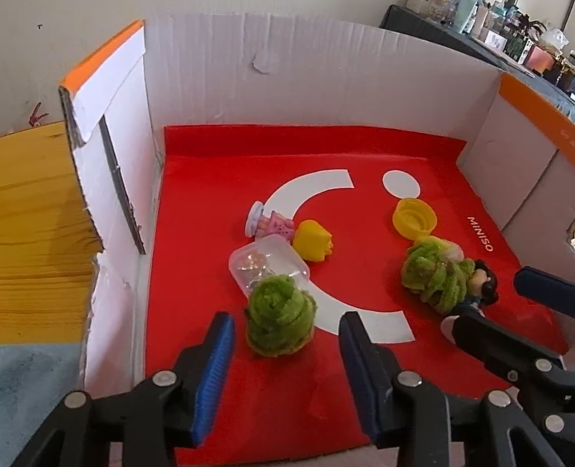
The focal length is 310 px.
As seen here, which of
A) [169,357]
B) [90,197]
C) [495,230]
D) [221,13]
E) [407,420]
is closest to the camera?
[407,420]

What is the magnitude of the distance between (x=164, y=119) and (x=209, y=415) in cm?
18.6

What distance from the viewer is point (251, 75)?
0.610 ft

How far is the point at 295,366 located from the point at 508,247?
0.628 ft

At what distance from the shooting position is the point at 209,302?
0.499 feet

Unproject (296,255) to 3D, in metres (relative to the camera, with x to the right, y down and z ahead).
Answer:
(0.005, 0.011, 0.160)

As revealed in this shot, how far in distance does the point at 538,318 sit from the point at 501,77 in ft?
0.636

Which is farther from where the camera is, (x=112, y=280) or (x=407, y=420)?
(x=112, y=280)

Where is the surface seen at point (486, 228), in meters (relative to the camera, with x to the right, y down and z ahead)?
(0.160, -0.005, 0.215)

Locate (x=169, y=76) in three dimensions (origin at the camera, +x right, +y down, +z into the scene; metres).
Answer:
(-0.075, -0.101, 0.171)

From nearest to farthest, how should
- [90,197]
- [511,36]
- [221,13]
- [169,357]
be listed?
[90,197] < [169,357] < [221,13] < [511,36]

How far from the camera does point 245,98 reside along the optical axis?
197mm

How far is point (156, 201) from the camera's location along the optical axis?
0.191 meters

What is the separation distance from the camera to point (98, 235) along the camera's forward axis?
4.33 inches

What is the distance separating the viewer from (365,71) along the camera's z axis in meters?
0.196

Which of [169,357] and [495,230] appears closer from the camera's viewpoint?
[169,357]

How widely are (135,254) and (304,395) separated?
0.376 feet

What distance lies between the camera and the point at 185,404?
0.228 feet

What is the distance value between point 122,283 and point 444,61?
0.257 meters

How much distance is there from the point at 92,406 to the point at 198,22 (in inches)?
7.66

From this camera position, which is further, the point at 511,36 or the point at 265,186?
the point at 511,36

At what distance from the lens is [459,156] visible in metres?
0.258

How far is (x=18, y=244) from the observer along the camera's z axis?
16.2 centimetres
